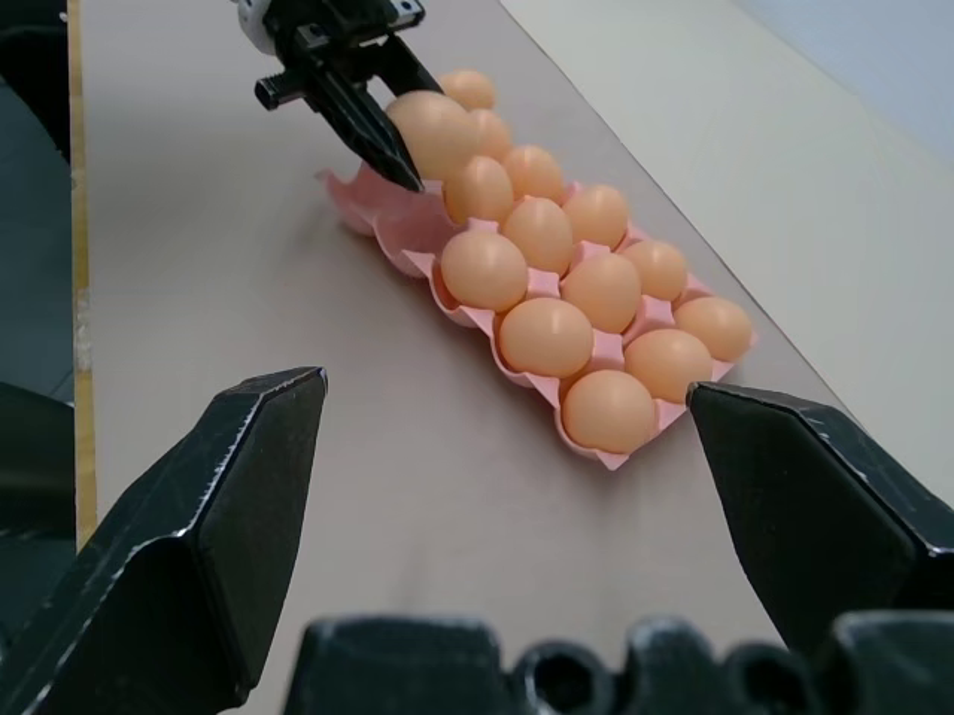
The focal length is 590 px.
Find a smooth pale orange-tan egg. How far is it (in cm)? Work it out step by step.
Location: (607, 405)
Endpoints: (562, 411), (655, 411)
Span in the image = 655 - 562 = 93 px
Physical span ≈ 4.2 cm
Depth = focal length · physical span / span in the image = 590 · 4.2 / 93 = 26.6 cm
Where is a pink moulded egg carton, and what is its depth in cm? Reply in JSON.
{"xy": [409, 222], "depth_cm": 33.0}
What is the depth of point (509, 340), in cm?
27.5
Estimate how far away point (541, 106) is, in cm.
50.4
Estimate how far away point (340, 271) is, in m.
0.33
